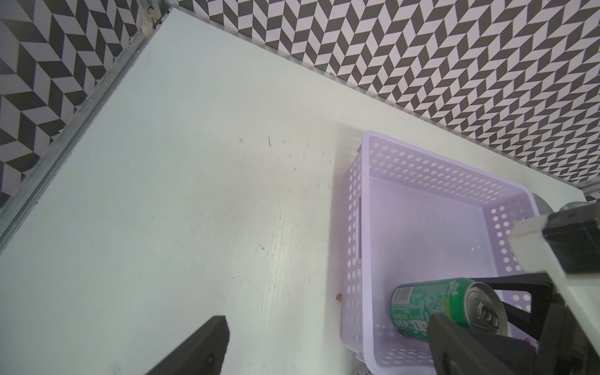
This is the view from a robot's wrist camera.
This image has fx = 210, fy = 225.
**Question:** left or right of the jaws: the green Sprite can at column 469, row 302
**Answer:** right

**Question:** Left or right: where is the pale-lilac perforated plastic basket at column 432, row 212 relative to the jaws?
**Answer:** right

